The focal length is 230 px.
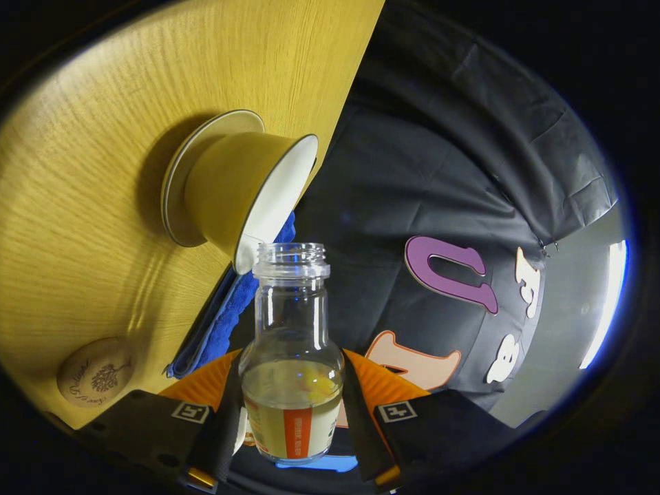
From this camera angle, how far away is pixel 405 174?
0.687 metres

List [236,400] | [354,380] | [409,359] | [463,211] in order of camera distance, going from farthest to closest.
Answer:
[463,211] → [409,359] → [354,380] → [236,400]

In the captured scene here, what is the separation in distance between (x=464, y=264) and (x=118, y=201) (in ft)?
2.646

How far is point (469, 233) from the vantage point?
74.9 centimetres

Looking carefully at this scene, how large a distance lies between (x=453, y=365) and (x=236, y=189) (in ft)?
2.656

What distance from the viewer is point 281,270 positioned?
10.3 cm

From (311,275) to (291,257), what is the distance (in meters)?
0.014

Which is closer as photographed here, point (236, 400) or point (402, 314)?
point (236, 400)

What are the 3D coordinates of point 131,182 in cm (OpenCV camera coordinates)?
(-8.2, -3.3, 6.1)

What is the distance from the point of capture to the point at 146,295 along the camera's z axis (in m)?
0.105

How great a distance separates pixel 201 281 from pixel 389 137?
757 mm

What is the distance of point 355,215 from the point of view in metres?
0.615

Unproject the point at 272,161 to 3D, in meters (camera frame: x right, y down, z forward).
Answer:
(-0.020, -0.036, 0.073)

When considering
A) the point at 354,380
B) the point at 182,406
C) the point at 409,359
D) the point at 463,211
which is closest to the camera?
the point at 182,406

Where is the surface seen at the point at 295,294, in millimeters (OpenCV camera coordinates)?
(-17, 26, 105)

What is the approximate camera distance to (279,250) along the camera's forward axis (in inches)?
4.14

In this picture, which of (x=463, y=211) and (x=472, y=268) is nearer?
(x=472, y=268)

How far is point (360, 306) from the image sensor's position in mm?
584

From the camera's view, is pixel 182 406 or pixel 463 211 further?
pixel 463 211

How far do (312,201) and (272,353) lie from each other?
56.0 centimetres

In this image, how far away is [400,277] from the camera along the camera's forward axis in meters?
0.602

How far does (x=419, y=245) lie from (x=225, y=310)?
0.581 m

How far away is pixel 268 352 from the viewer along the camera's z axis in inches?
3.95
